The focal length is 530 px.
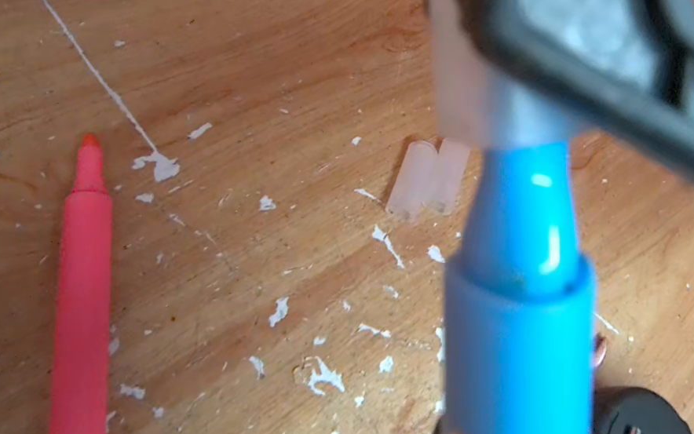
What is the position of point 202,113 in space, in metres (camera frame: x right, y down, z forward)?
(-0.062, -0.046, 0.267)

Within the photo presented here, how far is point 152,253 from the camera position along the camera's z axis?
247 mm

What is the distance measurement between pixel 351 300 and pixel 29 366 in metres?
0.111

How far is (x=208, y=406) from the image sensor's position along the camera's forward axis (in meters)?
0.234

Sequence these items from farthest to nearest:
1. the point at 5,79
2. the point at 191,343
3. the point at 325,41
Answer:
the point at 325,41 → the point at 5,79 → the point at 191,343

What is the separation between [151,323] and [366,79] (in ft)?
0.456

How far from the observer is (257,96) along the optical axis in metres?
0.273

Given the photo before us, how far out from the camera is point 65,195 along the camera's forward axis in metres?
0.250

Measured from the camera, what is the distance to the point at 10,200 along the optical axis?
24.7 centimetres

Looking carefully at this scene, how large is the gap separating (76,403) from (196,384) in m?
0.036

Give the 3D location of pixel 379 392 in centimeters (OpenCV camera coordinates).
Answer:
(1.7, 6.8, 24.1)

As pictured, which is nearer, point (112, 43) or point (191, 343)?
point (191, 343)

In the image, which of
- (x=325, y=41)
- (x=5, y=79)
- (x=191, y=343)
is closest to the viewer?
(x=191, y=343)

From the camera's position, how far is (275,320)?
24.5 centimetres

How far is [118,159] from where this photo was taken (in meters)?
0.256

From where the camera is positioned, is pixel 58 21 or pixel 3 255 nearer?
pixel 3 255

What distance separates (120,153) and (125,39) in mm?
53

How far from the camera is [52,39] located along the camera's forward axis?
26.8 centimetres

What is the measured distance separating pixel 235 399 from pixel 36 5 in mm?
183

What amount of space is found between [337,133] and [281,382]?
108 mm

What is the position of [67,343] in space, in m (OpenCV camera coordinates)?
(-0.090, 0.038, 0.225)

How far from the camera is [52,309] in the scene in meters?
0.238
